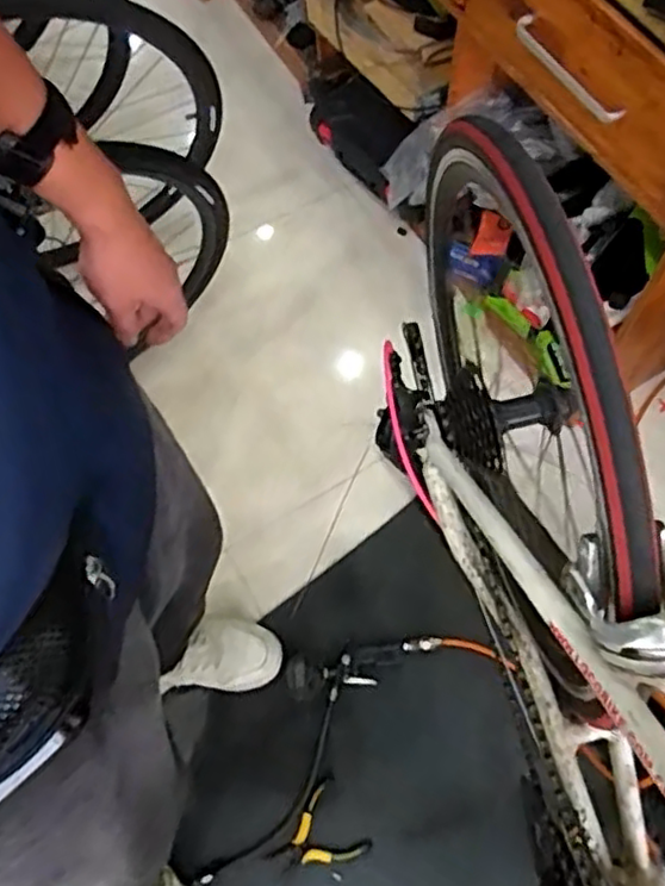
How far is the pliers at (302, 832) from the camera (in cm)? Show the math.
Edges: (267, 856), (371, 841)
Actual size parallel to the image plane ≈ 15.9 cm
Size in the image = √((371 - 267)² + (856 - 841)²) = 105 px
Focal length ≈ 750 px
Depth = focal length × actual size / size in the image = 750 × 15.9 / 105 = 113.6 cm
